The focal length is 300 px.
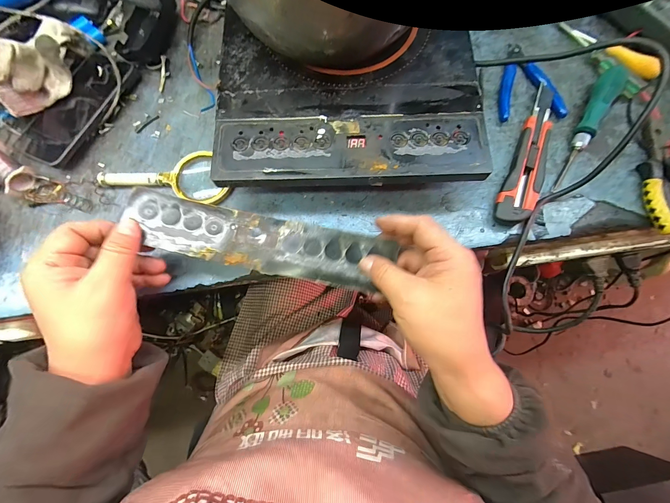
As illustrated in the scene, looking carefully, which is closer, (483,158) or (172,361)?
(483,158)

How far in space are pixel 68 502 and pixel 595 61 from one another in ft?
2.38

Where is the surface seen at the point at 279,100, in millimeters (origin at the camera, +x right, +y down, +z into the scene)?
(-59, -161, 318)

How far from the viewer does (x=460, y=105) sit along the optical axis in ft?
1.03

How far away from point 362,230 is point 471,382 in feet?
0.60

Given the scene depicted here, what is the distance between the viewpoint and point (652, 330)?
1139 millimetres

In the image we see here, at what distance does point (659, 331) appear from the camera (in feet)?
3.77

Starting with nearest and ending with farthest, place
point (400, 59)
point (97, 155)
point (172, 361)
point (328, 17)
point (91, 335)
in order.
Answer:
point (91, 335), point (328, 17), point (400, 59), point (97, 155), point (172, 361)

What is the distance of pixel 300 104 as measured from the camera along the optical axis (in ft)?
1.04

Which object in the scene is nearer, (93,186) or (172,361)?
(93,186)

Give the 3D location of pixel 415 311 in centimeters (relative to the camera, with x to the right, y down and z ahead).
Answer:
(6.3, 4.7, 23.4)

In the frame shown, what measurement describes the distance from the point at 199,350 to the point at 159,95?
88.3 centimetres

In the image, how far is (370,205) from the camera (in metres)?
0.35

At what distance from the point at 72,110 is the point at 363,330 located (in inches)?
20.31

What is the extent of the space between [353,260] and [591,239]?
11.96 inches

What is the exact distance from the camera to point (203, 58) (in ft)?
1.34

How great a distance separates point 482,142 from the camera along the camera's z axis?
0.990ft

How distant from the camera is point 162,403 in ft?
3.33

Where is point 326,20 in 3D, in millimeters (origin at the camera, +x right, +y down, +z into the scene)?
(-8, -224, 291)

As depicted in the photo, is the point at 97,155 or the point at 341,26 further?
the point at 97,155

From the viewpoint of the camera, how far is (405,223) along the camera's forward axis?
267mm

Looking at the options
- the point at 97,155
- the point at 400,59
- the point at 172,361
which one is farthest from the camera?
the point at 172,361

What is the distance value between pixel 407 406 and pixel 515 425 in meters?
0.12
